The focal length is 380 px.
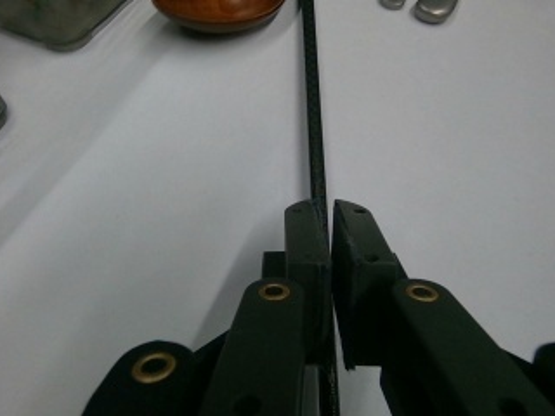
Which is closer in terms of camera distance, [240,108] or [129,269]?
[129,269]

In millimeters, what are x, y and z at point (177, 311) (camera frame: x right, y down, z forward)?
(-28, 30, 109)

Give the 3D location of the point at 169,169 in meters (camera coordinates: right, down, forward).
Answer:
(-0.038, -0.014, 0.133)

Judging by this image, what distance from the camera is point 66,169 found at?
0.131 meters

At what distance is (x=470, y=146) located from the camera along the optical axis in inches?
5.82

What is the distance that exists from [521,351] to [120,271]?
12.2 cm

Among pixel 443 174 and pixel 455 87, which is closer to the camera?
pixel 443 174

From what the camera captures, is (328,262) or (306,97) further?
(306,97)

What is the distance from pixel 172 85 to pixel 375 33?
3.93 inches

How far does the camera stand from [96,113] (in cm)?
14.4

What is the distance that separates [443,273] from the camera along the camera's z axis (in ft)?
0.392

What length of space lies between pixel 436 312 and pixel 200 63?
0.139 m

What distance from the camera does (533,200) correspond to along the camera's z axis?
136 millimetres

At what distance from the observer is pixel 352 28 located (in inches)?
7.09

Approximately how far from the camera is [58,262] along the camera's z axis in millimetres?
114

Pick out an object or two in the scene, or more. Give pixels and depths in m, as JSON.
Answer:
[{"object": "chopstick", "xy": [316, 130], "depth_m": 0.142}]

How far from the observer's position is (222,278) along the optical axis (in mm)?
115

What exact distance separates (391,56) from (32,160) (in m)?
0.152
